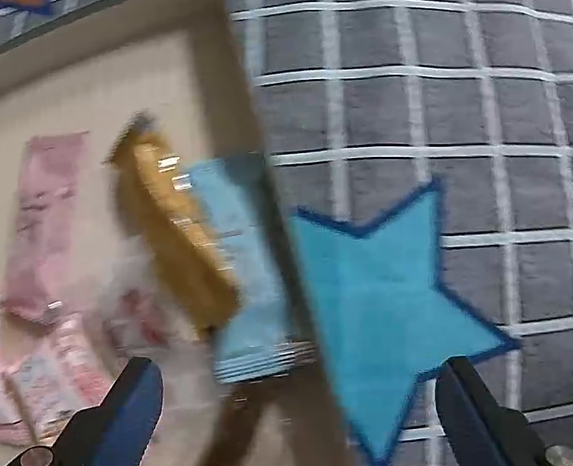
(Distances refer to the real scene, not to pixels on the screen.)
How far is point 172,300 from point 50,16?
196 mm

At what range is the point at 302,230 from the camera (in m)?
0.205

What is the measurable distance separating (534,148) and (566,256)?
5.5cm

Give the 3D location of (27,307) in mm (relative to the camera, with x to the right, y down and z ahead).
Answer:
(-120, 34, 190)

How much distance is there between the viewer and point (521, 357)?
0.617 ft

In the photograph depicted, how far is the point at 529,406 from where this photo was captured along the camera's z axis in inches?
7.23

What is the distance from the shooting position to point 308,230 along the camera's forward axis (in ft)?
0.671

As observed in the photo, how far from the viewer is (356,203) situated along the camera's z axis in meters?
0.205

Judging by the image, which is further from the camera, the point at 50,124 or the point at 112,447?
the point at 50,124

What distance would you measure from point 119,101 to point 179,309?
0.111 meters

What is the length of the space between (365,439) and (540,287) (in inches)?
4.20

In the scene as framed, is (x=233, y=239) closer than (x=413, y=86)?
Yes

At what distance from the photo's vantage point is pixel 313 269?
0.201 m

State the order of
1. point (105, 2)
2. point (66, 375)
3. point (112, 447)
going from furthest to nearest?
point (105, 2)
point (66, 375)
point (112, 447)

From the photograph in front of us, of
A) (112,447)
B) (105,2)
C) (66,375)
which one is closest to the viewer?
(112,447)

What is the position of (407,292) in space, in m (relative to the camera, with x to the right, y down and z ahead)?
(0.053, 0.026, 0.197)

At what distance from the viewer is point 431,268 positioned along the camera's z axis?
19.8 cm

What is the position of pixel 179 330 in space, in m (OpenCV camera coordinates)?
(-0.046, 0.042, 0.193)

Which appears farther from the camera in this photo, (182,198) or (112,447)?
(182,198)

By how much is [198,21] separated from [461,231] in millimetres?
168

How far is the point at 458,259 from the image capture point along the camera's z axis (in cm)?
19.8

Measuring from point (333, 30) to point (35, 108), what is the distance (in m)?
0.166

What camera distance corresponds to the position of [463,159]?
0.206 meters
